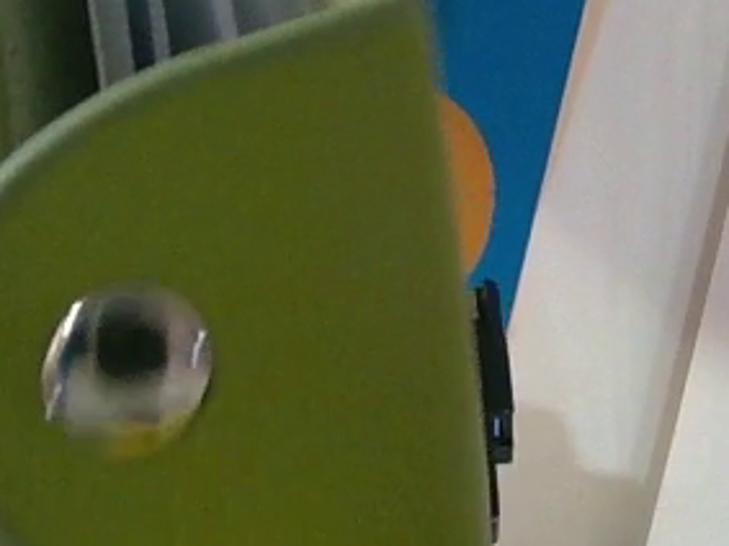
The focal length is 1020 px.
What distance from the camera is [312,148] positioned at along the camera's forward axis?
68mm

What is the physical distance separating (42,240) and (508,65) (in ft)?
2.323

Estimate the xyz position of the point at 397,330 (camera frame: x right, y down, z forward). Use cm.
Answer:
(0.2, 0.4, 7.0)

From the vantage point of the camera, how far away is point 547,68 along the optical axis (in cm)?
74.7

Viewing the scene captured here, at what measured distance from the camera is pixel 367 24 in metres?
0.068

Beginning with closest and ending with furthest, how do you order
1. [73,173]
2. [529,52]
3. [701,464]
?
[73,173] < [701,464] < [529,52]

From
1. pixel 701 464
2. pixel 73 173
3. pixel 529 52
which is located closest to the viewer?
pixel 73 173

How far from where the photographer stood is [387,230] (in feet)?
0.227

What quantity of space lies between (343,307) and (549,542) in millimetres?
733

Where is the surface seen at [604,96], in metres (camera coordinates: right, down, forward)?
(0.181, -0.133, 0.749)

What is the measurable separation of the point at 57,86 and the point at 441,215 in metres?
0.035

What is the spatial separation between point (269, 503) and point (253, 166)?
0.075 feet

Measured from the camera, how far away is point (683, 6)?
74.7 cm

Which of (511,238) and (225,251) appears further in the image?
(511,238)

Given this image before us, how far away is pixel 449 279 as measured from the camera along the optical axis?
0.233 ft

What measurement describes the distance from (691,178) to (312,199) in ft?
2.401

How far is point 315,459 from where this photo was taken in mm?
70

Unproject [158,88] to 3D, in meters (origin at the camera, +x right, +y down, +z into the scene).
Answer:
(-0.013, -0.012, 0.067)

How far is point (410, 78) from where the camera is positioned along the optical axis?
0.226 feet

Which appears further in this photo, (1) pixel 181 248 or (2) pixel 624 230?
(2) pixel 624 230

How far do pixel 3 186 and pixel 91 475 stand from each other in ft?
0.064

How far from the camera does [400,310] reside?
7.0cm
